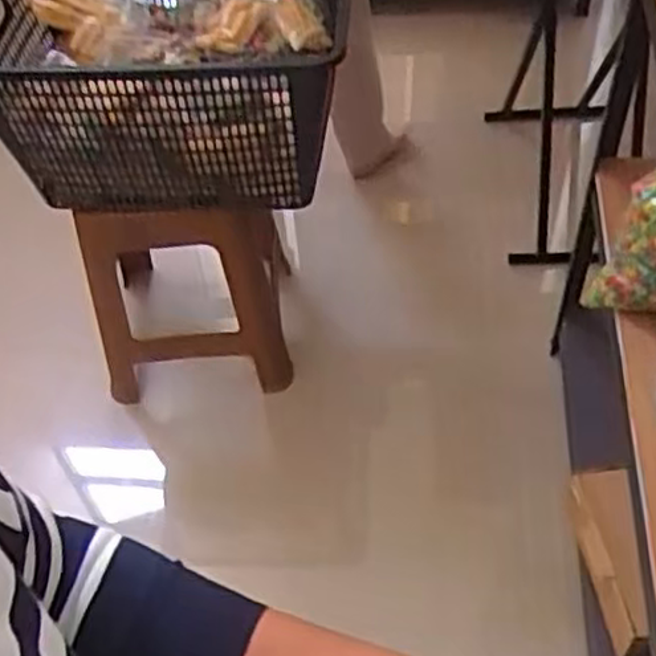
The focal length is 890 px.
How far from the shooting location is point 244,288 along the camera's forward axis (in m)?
1.514

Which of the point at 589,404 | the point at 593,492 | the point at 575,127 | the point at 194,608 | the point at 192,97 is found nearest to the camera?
the point at 194,608

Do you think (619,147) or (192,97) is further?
(619,147)

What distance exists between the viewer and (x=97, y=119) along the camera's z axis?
3.965ft

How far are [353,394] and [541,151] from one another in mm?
879

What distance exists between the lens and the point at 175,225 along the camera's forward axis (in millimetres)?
1393

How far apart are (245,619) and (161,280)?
5.237 ft

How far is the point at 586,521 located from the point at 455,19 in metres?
1.506

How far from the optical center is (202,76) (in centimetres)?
112.5

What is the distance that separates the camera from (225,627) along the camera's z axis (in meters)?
0.450

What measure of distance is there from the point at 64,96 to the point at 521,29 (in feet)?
4.170

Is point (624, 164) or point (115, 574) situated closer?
point (115, 574)

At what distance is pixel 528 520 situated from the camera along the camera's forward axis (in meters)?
2.109

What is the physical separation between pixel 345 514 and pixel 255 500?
0.189m

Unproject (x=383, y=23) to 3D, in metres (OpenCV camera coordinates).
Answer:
(0.151, -0.828, 2.408)

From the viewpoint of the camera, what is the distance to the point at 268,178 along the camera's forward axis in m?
1.305

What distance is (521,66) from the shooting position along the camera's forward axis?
6.853ft

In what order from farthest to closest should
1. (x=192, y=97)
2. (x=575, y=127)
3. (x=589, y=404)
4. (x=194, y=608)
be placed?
(x=575, y=127), (x=589, y=404), (x=192, y=97), (x=194, y=608)

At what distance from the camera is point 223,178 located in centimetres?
129.7

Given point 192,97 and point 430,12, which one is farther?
point 430,12

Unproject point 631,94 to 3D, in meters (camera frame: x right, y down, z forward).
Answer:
(0.447, -0.344, 1.320)

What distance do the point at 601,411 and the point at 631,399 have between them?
1.740 feet

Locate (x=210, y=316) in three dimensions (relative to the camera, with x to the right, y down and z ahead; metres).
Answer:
(-0.269, -0.027, 2.018)
